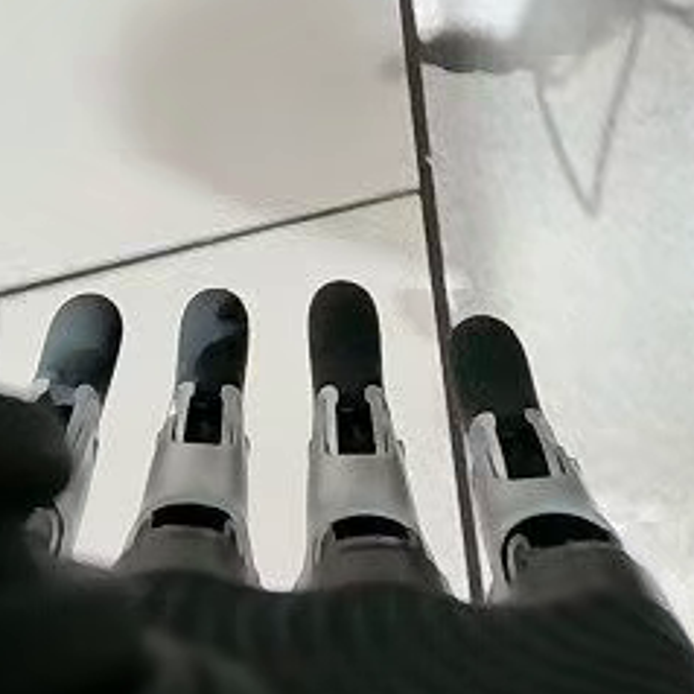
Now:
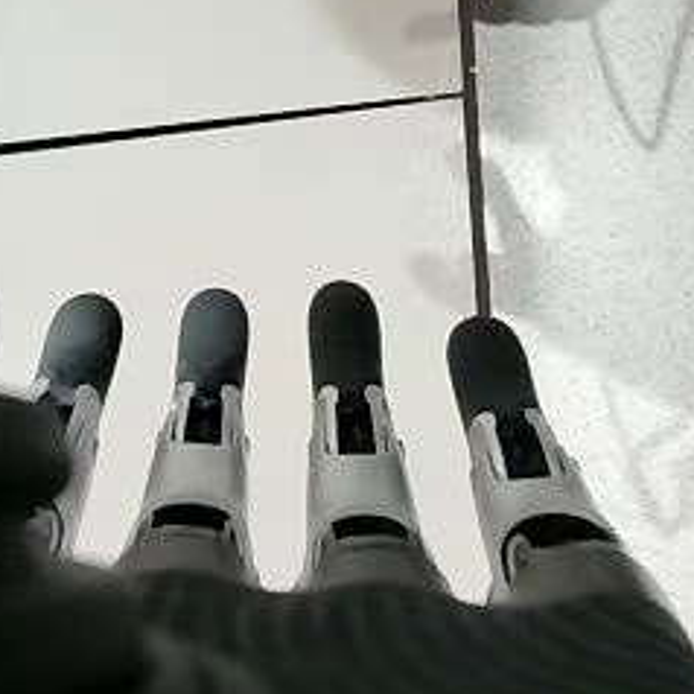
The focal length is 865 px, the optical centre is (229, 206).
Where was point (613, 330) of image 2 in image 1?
[584, 423]
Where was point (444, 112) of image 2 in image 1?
[403, 210]
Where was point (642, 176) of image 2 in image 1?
[602, 263]
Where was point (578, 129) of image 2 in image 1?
[537, 218]
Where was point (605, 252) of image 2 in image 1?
[570, 342]
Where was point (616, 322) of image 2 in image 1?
[586, 414]
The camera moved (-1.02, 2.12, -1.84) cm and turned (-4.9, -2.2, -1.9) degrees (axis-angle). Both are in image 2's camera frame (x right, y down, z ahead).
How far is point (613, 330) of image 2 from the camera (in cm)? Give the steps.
In image 1: (584, 423)
Lens distortion: small
Corrected for the turn = (584, 423) rotated by (4.9, 2.2, 1.9) degrees = (610, 361)
Shift in y = 361 − 330 = 31 px
Pixels from centre = 361 − 206 = 155 px
Depth = (focal length × move down − pixels from centre × move ahead) ÷ shift = (865 × 2.12 − 155 × (-1.84)) ÷ 31 = (1833.8 − (-285.2)) ÷ 31 = 2119 ÷ 31 = 68.4 cm
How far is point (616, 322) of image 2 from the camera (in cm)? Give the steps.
In image 1: (586, 414)
Lens distortion: small
Corrected for the turn = (586, 414) rotated by (4.9, 2.2, 1.9) degrees = (613, 352)
Shift in y = 352 − 322 = 30 px
Pixels from centre = 352 − 206 = 146 px
Depth = (focal length × move down − pixels from centre × move ahead) ÷ shift = (865 × 2.12 − 146 × (-1.84)) ÷ 30 = (1833.8 − (-268.64)) ÷ 30 = 2102.44 ÷ 30 = 70.1 cm
